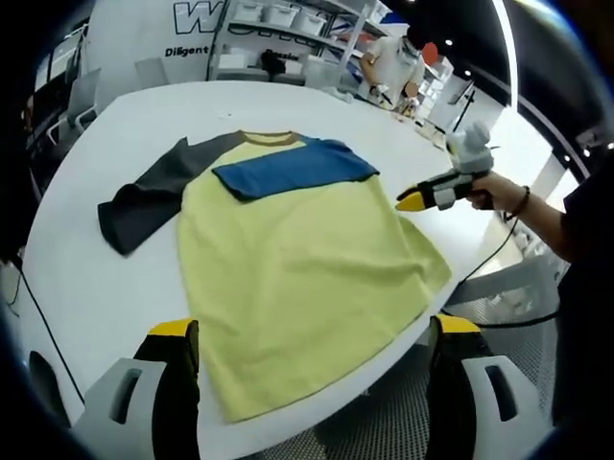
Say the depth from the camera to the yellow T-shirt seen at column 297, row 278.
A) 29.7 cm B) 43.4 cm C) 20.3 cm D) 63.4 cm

C

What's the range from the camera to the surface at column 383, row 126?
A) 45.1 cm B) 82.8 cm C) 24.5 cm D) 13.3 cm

B

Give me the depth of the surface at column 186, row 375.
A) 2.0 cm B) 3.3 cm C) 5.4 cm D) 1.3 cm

C

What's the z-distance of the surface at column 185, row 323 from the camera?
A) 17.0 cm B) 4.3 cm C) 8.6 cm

C

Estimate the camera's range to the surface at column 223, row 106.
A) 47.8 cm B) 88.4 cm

A

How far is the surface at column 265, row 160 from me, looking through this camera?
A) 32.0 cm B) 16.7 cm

A

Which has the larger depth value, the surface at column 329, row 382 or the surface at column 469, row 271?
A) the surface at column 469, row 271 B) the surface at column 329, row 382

A

